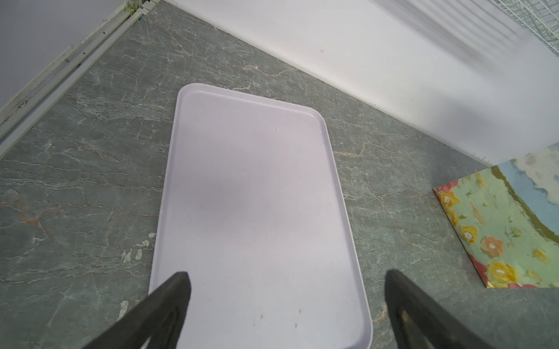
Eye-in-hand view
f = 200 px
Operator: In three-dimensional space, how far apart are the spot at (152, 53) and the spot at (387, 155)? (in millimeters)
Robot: ~505 mm
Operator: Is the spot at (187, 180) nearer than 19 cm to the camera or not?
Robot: no
